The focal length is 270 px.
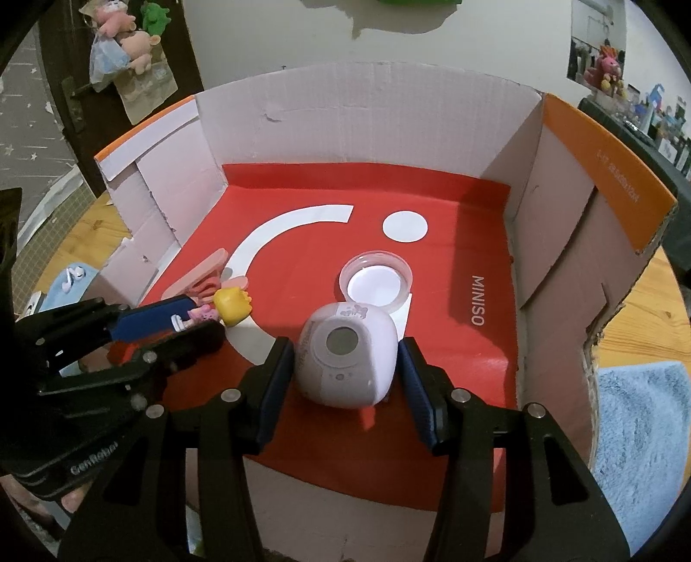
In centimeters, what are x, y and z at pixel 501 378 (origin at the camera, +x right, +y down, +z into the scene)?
(7.9, 5.1, 10.9)

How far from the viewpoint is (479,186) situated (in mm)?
172

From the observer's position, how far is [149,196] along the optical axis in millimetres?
165

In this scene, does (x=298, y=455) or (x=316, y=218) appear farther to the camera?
(x=316, y=218)

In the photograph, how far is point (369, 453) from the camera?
0.320 ft

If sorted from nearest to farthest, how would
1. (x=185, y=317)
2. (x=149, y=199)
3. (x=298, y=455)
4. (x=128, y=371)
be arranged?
(x=128, y=371) < (x=298, y=455) < (x=185, y=317) < (x=149, y=199)

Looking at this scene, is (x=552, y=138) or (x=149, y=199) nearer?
(x=552, y=138)

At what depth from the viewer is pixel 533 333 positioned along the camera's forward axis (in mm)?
118

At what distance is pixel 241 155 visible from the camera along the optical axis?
216 millimetres

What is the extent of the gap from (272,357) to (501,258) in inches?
5.97

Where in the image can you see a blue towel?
(639,432)

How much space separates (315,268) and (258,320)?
0.049 m

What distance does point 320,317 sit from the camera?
118 mm

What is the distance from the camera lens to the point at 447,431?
6.6 centimetres

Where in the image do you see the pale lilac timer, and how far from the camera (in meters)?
(346, 355), 0.103 meters

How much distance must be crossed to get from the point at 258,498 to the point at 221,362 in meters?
0.078

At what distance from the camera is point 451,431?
66 millimetres

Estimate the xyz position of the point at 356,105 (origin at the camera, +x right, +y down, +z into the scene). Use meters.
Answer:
(0.010, -0.120, 0.161)

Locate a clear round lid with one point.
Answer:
(375, 283)

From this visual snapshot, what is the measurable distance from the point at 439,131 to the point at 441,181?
4.0 centimetres
